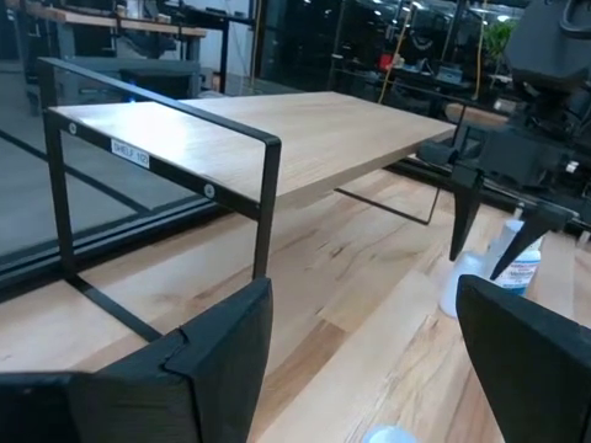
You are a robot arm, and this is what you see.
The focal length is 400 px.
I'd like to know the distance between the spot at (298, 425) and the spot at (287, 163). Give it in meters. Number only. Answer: 0.172
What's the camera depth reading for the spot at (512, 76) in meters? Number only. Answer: 0.278
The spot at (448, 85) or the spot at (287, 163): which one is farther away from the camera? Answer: spot at (448, 85)
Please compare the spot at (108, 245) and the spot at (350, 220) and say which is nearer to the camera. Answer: spot at (108, 245)
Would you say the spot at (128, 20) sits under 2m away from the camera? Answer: No.
